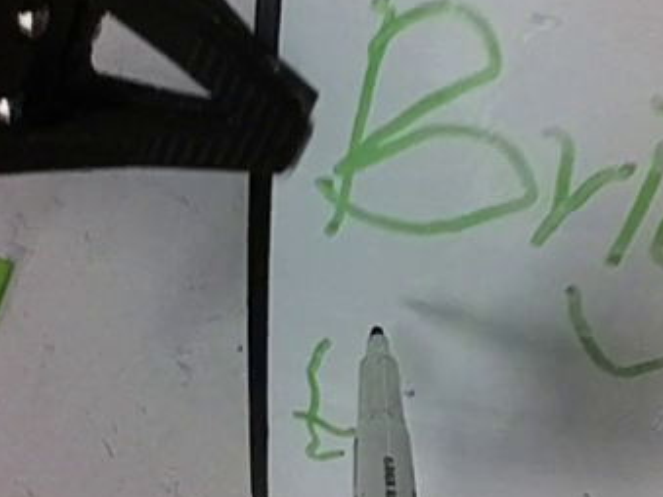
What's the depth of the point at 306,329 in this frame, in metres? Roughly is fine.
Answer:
Approx. 0.18 m
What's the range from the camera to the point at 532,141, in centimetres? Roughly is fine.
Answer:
Approx. 14 cm
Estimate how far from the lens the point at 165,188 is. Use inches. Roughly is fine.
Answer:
Approx. 14 in
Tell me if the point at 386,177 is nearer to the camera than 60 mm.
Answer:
Nope
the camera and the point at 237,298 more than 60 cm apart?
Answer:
Nope
